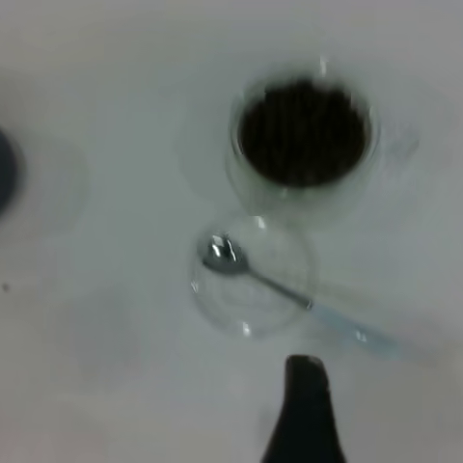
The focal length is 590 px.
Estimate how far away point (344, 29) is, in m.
0.46
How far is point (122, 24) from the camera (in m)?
0.47
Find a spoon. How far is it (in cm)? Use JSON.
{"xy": [222, 256], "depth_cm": 41.5}
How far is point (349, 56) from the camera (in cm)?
44.8
